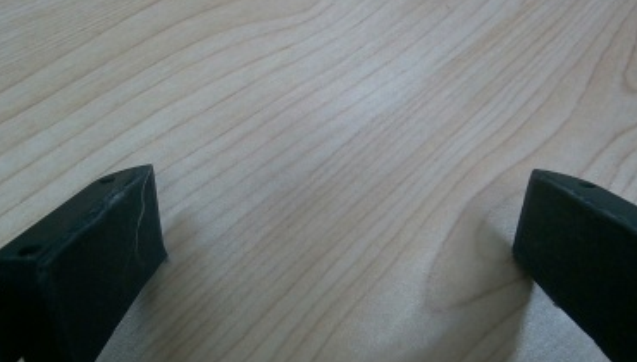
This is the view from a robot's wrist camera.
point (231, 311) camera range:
91 mm
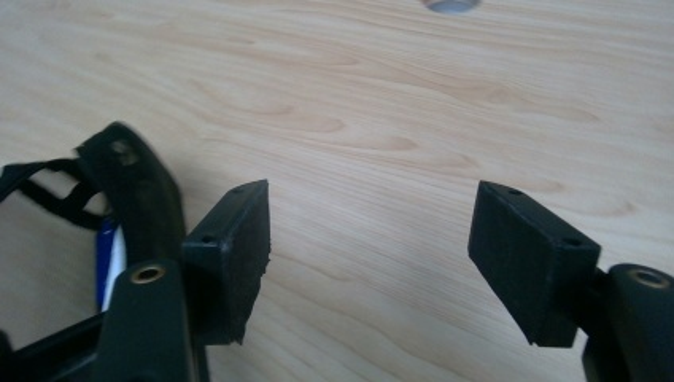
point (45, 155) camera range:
256 mm
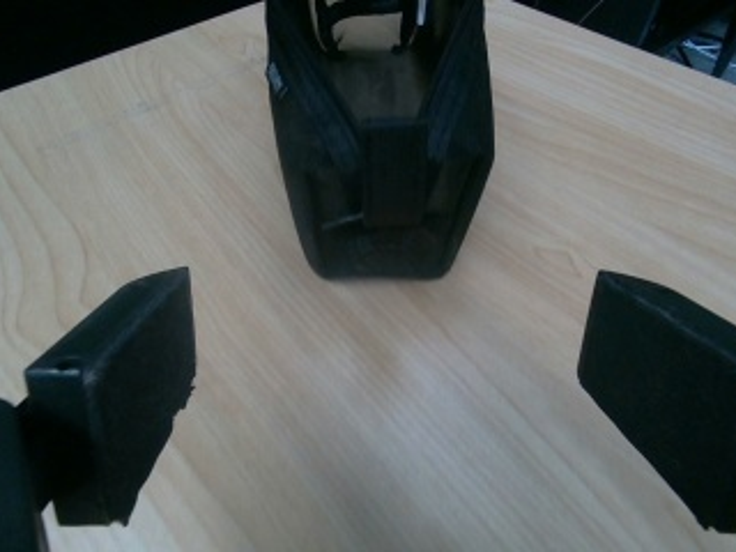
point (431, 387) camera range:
175 mm
